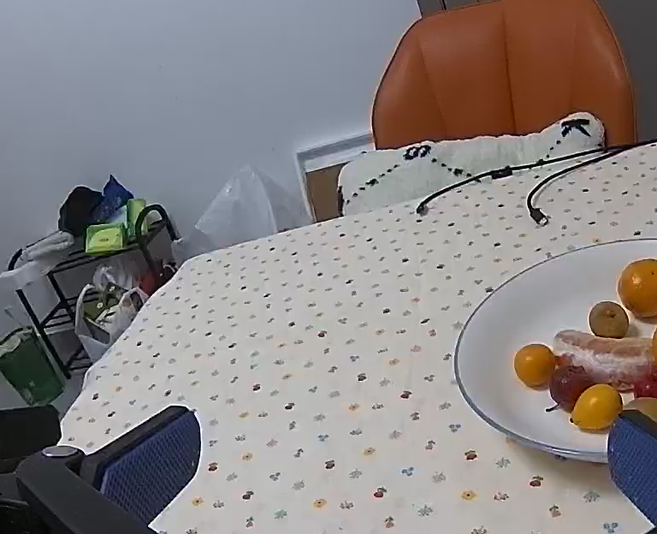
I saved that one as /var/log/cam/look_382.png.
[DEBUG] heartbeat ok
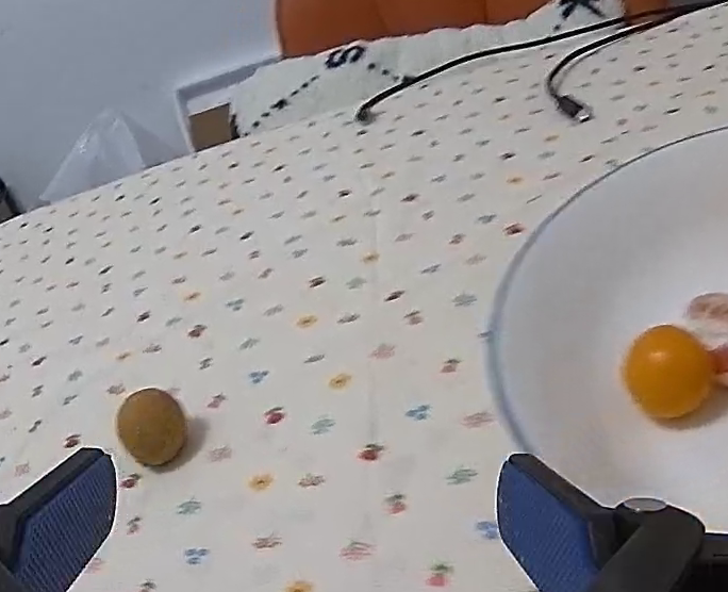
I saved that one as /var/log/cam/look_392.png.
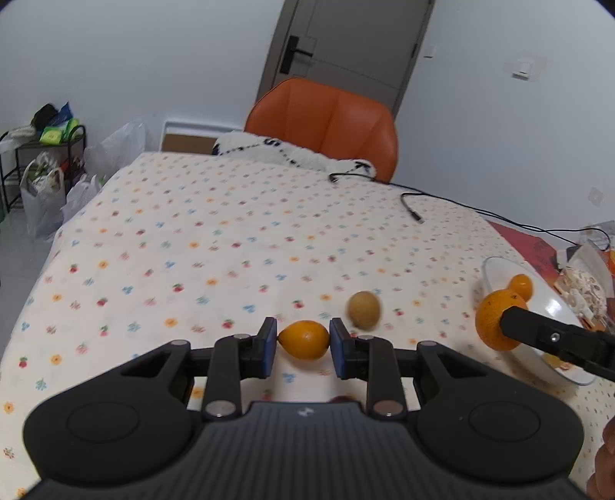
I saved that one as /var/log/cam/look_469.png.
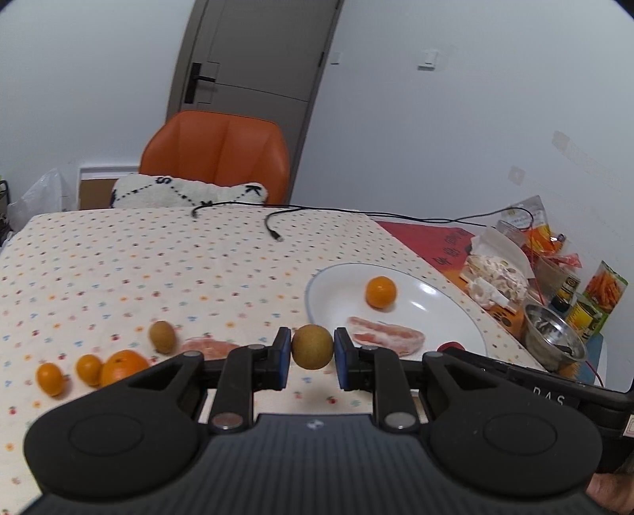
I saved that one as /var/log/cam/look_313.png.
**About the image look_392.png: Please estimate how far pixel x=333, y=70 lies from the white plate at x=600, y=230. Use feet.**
2.2

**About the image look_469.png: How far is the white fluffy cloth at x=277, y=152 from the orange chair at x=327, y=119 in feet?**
0.7

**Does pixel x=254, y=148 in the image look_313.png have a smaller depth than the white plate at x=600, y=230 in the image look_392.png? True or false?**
False.

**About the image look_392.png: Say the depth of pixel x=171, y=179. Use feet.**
1.7

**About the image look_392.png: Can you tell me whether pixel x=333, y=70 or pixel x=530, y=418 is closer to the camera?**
pixel x=530, y=418

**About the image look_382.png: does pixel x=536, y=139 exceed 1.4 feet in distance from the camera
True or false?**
True.

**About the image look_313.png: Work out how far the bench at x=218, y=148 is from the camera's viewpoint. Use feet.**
2.8

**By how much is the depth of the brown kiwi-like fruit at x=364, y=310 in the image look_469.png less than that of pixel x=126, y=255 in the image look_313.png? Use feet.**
0.4

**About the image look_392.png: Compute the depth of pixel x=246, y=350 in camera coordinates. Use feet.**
1.0

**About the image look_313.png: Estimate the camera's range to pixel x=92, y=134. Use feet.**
3.6

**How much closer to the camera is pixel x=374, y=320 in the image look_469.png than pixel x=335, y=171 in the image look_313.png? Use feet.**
4.4

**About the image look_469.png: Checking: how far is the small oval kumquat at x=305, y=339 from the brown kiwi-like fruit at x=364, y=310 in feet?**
0.2

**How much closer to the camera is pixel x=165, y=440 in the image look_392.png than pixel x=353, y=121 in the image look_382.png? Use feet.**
5.4

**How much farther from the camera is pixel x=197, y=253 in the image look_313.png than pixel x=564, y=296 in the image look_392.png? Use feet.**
0.4

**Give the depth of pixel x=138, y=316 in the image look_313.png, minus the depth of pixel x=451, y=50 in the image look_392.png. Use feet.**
-1.9

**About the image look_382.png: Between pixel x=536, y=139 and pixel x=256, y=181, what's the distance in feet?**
3.4

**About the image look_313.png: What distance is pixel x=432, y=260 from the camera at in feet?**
1.9

